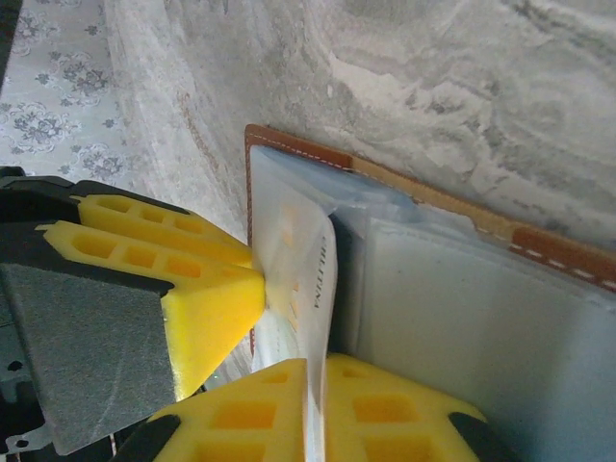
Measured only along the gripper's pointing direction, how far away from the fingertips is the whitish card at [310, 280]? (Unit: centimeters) approximately 0.8 cm
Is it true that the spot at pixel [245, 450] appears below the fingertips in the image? yes
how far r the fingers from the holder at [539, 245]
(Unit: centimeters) approximately 6.1 cm
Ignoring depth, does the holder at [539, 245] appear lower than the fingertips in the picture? no
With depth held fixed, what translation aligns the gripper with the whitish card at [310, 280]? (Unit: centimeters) left: 0.1 cm, then up: 2.2 cm
